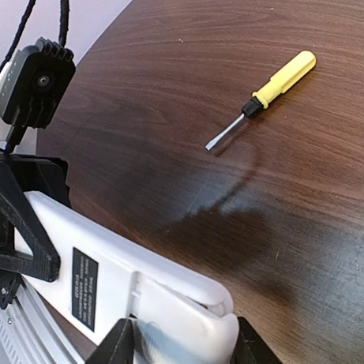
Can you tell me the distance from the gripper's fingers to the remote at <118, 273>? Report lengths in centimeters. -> 3.3 centimeters.
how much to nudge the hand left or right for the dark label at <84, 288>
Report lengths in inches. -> Something like 1.6 inches left.
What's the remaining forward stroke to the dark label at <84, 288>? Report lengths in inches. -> About 0.5 inches, forward only.
